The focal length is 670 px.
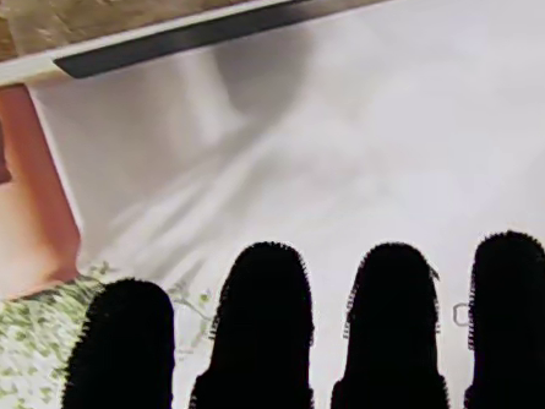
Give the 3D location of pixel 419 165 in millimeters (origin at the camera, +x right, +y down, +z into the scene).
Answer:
(130, -34, 582)

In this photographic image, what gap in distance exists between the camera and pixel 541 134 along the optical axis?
586mm

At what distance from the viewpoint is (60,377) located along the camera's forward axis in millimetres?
561

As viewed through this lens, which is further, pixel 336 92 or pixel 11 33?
pixel 336 92

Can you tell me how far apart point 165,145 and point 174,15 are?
126mm

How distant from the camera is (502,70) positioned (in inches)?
23.18

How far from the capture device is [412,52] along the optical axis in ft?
1.924

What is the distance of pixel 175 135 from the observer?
57.4 centimetres

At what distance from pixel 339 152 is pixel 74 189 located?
0.216 meters

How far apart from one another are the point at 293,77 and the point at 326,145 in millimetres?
62

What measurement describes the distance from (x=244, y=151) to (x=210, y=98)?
0.166 feet

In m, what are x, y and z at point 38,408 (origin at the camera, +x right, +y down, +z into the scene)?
(-0.182, 0.163, 0.558)

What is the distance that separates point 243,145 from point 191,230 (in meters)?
0.083

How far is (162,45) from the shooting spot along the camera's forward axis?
1.814 feet

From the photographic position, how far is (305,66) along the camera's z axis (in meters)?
0.582

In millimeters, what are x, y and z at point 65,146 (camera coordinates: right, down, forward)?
(-159, -44, 570)

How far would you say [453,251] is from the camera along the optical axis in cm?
57.7

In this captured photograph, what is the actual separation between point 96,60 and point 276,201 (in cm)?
17.2

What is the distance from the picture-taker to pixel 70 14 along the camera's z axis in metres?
0.432
